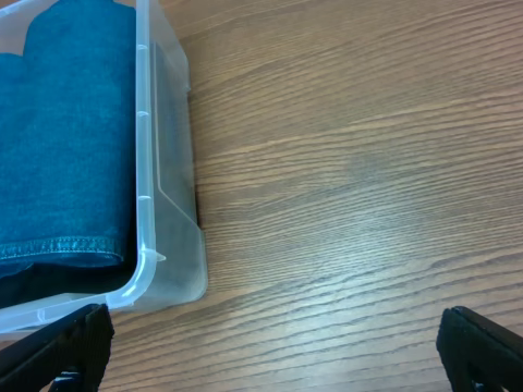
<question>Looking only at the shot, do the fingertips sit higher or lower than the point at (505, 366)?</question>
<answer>higher</answer>
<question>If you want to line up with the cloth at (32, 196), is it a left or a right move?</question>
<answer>left</answer>
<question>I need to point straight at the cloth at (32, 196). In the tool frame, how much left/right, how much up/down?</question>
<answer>left by 20.4cm, then down by 5.2cm</answer>
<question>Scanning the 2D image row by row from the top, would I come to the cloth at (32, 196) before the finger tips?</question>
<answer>yes</answer>
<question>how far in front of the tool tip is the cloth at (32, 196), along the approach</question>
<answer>19.3cm</answer>
